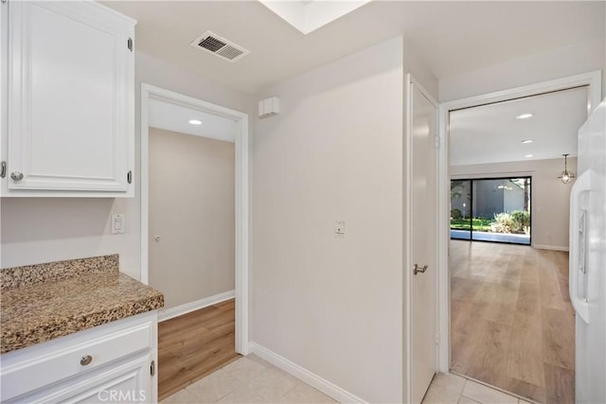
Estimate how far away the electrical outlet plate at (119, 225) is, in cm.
173.4
